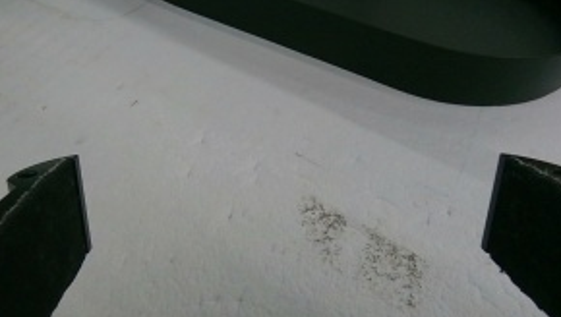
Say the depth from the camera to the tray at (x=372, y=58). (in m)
about 0.215 metres
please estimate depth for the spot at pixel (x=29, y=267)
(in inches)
about 2.7 inches
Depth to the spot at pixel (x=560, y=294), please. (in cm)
about 7.5 centimetres
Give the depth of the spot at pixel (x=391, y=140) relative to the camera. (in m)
about 0.198 metres
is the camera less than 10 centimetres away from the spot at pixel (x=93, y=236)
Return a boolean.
false
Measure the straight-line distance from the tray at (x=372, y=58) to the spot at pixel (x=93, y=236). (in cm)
about 15.4 centimetres
